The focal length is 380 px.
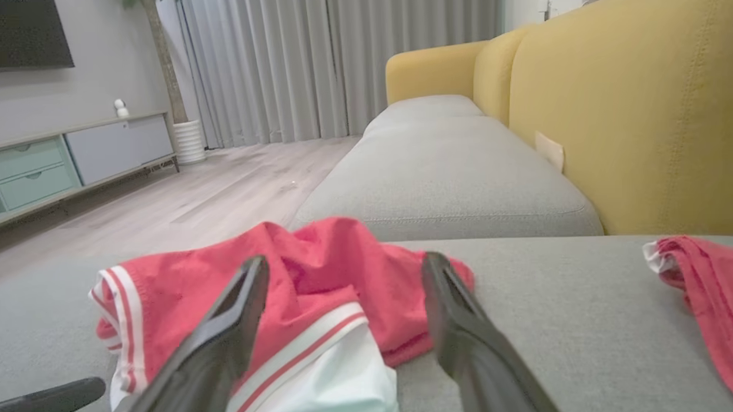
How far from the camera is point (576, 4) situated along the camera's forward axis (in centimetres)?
170.1

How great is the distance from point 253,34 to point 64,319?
3.967 m

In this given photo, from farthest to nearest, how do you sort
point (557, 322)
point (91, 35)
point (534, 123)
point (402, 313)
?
point (91, 35) > point (534, 123) > point (557, 322) > point (402, 313)

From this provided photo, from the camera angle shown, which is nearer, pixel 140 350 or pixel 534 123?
pixel 140 350

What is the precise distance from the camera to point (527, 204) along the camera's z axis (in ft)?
2.144

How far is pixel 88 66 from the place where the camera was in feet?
8.871

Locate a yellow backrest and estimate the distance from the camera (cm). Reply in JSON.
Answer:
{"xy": [678, 81], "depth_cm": 51.0}

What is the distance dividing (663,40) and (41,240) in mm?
2461

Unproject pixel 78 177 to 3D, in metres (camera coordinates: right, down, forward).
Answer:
(-1.732, -0.174, 2.149)

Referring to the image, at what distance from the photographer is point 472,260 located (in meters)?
0.404

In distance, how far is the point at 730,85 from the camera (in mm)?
475

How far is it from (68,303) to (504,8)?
3683 millimetres

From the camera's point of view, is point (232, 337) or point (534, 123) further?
point (534, 123)

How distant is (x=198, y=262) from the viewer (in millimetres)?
282

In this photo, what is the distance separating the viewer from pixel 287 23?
3718mm

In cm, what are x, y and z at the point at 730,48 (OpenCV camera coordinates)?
(42.9, -18.6, 46.8)

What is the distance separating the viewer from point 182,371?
0.066m

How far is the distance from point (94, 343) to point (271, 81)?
3.938 m
